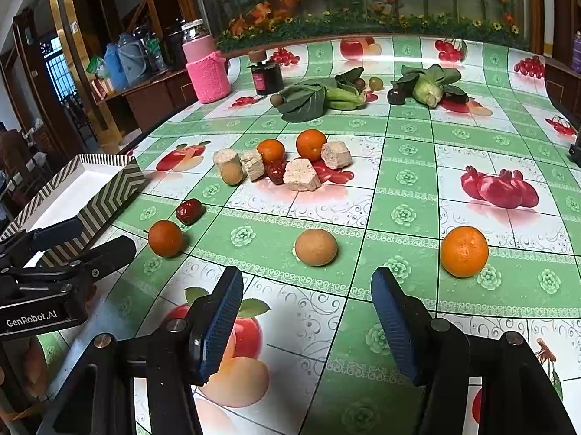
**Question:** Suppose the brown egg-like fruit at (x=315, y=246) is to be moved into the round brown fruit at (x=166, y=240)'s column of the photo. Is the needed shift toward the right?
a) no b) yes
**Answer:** a

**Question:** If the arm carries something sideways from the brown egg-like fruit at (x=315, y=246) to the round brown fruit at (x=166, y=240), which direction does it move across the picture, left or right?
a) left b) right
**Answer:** a

